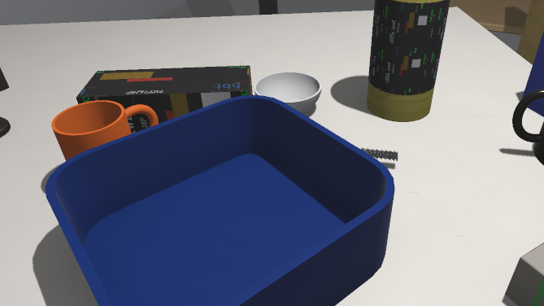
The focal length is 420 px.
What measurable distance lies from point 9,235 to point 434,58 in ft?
1.61

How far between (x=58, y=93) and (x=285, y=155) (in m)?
0.39

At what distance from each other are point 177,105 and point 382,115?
26.1 cm

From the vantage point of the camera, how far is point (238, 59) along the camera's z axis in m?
0.73

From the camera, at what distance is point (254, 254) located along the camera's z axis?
377mm

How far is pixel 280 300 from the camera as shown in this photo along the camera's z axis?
0.28 metres

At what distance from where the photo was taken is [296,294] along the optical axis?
28.7 cm

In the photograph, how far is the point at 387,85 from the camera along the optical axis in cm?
52.2

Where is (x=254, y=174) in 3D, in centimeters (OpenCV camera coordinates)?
(-1.8, 2.4, 46.8)

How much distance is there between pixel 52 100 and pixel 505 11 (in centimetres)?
176.0

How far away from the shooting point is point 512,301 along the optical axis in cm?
32.3

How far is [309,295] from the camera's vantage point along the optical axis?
0.30 metres

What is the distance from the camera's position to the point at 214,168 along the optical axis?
482mm

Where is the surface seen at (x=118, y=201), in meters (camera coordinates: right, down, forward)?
(-0.150, 0.047, 0.430)

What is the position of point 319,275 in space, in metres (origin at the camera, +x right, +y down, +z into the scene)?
(0.034, 0.086, 0.295)

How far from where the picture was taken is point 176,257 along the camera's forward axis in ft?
1.25
